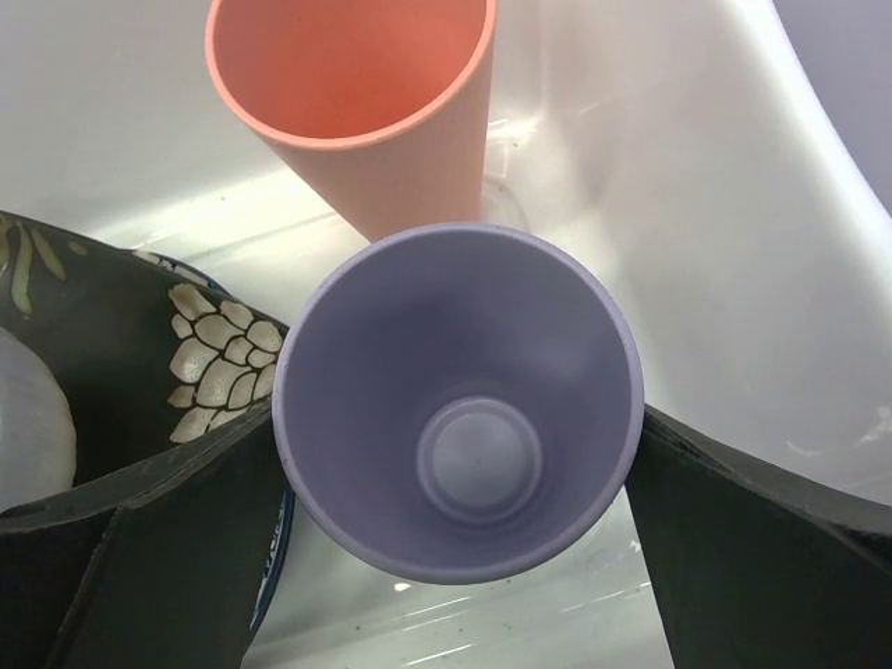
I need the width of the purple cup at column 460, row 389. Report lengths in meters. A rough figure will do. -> roughly 0.08 meters
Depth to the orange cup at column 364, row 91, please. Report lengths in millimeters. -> roughly 221 millimeters
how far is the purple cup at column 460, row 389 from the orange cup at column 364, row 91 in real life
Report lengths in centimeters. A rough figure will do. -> roughly 13 centimeters
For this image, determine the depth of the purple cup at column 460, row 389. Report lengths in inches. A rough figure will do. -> roughly 7 inches
